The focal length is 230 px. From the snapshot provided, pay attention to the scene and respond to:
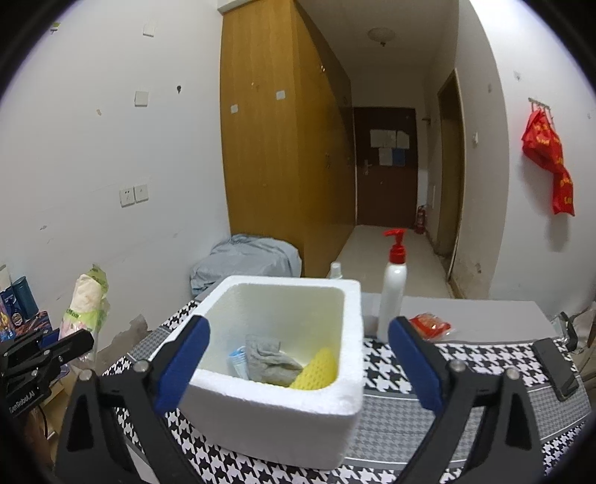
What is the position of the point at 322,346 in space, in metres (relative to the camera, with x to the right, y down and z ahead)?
(0.032, 0.124, 0.285)

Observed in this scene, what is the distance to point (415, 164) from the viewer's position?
317.4 cm

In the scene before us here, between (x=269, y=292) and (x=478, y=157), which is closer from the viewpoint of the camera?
(x=269, y=292)

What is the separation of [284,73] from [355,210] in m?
2.944

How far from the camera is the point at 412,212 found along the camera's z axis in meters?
3.479

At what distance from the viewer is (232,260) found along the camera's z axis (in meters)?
1.385

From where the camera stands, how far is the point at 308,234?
1640mm

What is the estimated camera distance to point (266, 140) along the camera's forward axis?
4.453 ft

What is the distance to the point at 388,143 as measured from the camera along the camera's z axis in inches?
126.39

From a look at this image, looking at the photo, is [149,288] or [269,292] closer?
[269,292]

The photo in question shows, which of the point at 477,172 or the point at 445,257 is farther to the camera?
the point at 445,257

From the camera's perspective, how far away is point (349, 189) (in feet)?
10.443

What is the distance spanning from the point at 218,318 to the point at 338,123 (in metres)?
2.647

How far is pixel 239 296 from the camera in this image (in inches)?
11.24

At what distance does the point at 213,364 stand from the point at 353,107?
403.8 cm

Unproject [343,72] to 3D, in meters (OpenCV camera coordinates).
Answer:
(0.648, -2.617, 2.490)

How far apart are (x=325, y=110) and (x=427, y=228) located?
2397 millimetres

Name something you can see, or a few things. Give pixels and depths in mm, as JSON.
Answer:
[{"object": "box", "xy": [268, 401], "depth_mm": 124}, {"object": "yellow sponge", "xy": [317, 370], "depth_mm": 241}, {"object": "grey cloth", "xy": [269, 359], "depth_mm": 229}, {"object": "pump bottle", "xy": [392, 293], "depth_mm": 337}, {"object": "table", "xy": [402, 420], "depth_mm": 221}, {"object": "red packet", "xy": [428, 324], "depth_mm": 369}]
